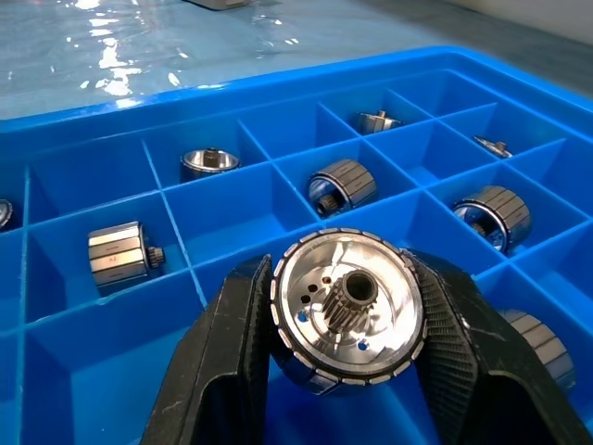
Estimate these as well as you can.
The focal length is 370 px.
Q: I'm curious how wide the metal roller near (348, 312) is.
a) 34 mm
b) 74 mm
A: a)
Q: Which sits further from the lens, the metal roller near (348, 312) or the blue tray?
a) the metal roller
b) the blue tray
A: b)
